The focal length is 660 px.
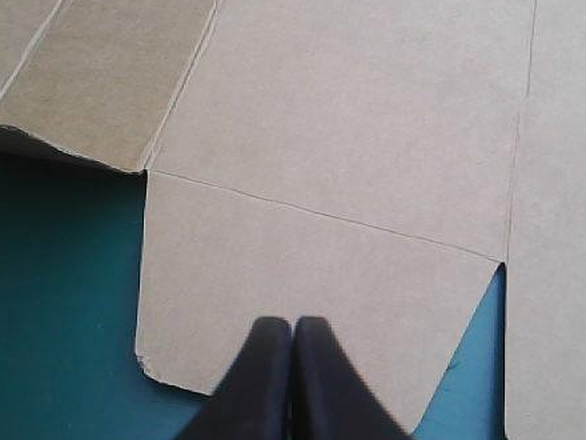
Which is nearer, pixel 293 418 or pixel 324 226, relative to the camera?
pixel 293 418

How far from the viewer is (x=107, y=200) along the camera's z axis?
0.325m

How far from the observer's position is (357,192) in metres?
0.323

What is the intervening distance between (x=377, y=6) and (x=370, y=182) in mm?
122

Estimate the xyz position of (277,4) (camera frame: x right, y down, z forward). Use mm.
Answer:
(-9, -126, 381)

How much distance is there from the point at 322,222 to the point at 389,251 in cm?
3.4

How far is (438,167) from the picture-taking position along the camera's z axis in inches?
13.05

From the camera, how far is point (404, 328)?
293 millimetres

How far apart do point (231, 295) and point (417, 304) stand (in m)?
0.084

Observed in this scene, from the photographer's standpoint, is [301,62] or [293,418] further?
[301,62]

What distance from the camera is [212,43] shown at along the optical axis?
1.197 feet

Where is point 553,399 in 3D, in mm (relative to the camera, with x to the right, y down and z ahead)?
(109, 75, 283)

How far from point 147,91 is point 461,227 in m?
0.174

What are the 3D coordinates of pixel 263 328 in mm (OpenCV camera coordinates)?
(-5, 18, 113)

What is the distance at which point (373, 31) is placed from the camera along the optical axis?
375 mm

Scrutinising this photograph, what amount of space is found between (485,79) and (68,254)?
23.7 cm

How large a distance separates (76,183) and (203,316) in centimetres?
9.9

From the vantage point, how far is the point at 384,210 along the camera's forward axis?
31.9 centimetres

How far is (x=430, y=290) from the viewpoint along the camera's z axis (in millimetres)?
301

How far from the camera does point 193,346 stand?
11.35 inches
